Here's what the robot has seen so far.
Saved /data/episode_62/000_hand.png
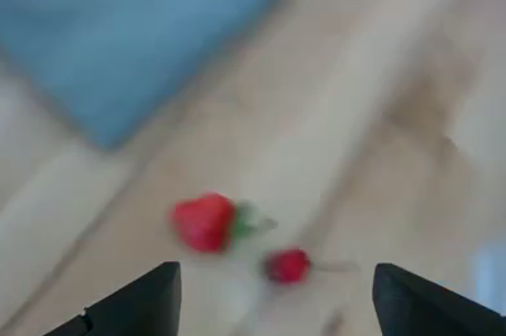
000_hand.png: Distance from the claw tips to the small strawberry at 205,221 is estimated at 0.107 metres.
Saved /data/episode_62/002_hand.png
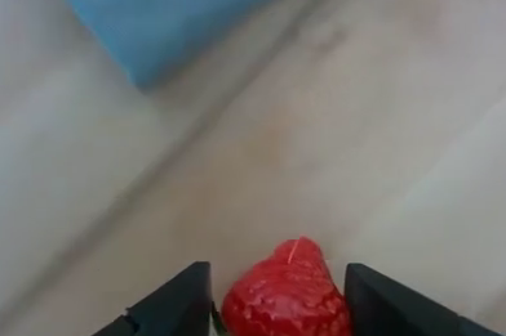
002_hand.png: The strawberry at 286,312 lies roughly 0.017 metres from the fingertips.
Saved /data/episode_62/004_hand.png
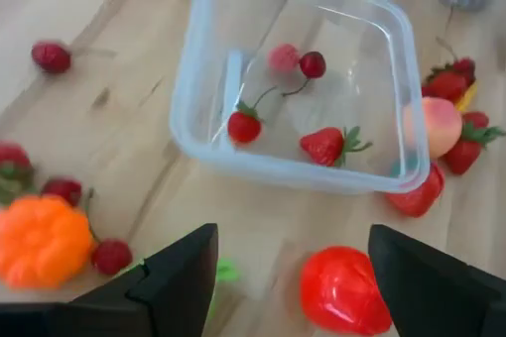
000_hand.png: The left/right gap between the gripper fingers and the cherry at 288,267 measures 0.015 metres right.
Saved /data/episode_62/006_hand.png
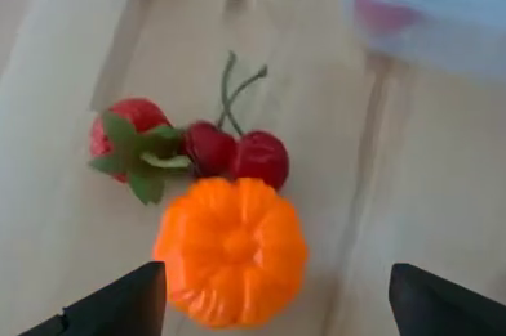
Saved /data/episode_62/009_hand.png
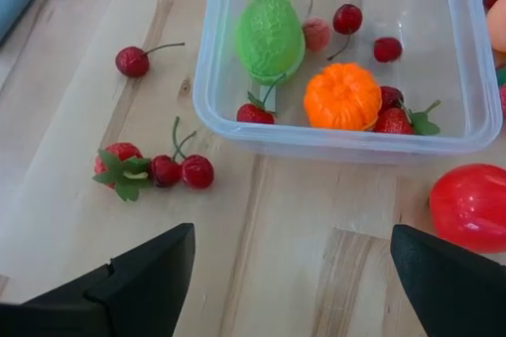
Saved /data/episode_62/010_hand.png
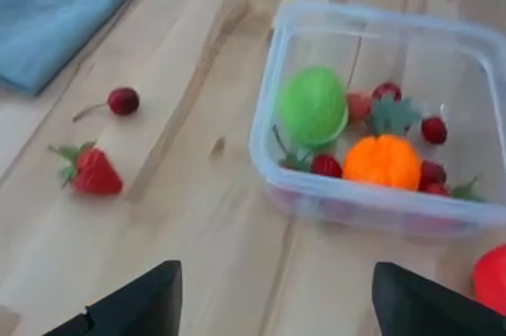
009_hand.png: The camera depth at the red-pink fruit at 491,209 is 0.177 metres.
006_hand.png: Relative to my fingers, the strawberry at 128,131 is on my left.
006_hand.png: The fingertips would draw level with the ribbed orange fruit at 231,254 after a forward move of 0.021 metres.
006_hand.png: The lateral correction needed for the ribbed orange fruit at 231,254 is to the left.
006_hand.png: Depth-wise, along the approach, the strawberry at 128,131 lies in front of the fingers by 0.046 metres.
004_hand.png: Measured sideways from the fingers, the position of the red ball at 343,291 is 0.036 metres right.
